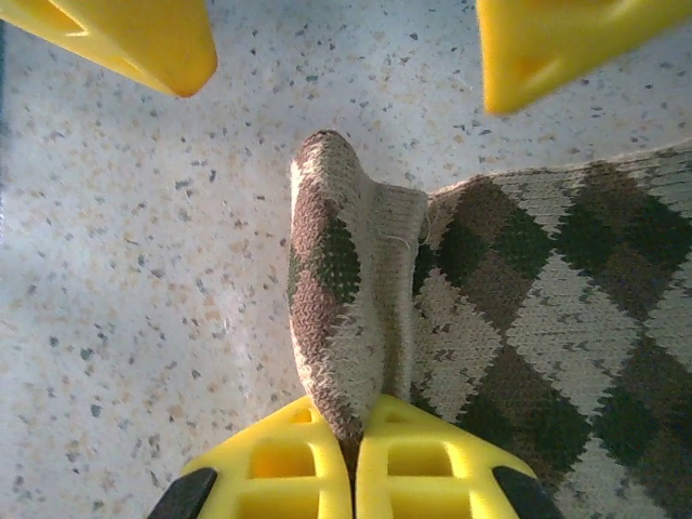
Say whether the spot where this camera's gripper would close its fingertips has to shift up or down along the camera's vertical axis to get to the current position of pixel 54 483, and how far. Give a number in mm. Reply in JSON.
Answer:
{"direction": "down", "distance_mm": 25}

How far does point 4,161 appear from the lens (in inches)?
5.95

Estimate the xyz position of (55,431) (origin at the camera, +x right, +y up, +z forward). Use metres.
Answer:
(-0.082, -0.047, 0.118)

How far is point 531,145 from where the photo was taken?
117 mm

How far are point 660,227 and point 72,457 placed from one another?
160 millimetres

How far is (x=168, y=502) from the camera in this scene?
0.055 meters

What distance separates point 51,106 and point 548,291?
179 mm

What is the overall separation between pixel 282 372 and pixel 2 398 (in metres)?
0.087

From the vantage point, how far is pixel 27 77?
162 millimetres

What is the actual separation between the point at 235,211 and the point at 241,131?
0.092ft

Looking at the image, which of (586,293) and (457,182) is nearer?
(586,293)

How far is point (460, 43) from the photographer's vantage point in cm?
13.0

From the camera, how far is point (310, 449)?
0.231 ft

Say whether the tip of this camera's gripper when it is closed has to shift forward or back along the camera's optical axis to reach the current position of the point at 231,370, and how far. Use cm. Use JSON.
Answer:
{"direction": "forward", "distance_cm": 2.1}

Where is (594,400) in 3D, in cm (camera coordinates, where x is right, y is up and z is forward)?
(5.3, -2.9, 9.0)

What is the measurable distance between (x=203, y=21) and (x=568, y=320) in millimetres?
106

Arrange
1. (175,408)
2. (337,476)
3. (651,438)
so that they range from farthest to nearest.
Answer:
(175,408), (651,438), (337,476)

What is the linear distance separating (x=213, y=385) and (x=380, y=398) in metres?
0.050

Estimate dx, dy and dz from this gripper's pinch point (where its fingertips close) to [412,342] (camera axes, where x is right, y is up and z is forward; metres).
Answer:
(0.013, 0.017, 0.001)

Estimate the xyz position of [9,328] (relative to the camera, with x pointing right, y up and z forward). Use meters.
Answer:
(-0.106, -0.020, 0.131)

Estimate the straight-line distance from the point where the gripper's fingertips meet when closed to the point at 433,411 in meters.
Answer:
0.018

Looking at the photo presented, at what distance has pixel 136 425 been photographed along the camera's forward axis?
11.4cm

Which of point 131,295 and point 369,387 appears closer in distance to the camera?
point 369,387

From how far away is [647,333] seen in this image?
0.301ft

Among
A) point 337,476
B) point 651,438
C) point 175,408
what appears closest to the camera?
point 337,476

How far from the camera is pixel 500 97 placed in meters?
0.062

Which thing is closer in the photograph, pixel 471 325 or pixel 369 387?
pixel 369 387
